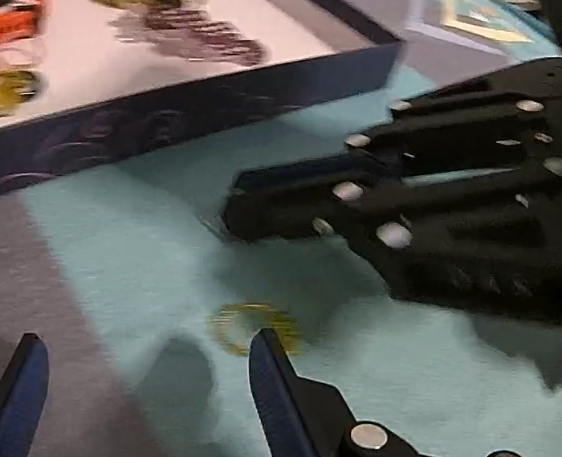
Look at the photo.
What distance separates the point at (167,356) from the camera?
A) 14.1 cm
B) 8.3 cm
A) 14.1 cm
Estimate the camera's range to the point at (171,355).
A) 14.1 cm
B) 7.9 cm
A) 14.1 cm
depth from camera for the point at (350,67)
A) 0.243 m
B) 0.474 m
A) 0.243 m
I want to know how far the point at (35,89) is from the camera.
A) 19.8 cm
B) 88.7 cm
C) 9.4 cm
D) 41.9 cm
A) 19.8 cm
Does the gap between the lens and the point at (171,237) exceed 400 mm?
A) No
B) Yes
A) No
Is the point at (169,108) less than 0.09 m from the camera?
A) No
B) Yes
A) No
